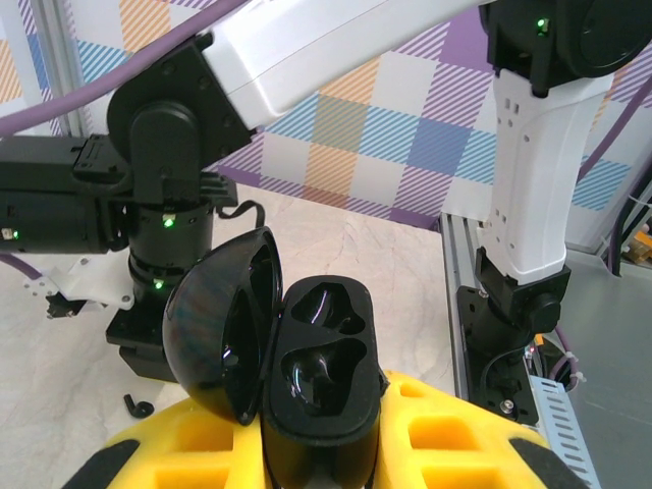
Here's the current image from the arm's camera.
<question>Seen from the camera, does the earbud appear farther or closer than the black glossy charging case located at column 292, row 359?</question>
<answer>farther</answer>
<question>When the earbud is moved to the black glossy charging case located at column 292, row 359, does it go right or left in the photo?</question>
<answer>right</answer>
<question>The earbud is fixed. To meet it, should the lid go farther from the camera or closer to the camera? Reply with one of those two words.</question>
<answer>farther</answer>
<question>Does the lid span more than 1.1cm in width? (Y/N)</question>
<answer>Y</answer>
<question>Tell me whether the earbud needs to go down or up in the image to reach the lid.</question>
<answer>up</answer>
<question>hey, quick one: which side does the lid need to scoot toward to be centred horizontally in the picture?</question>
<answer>right</answer>
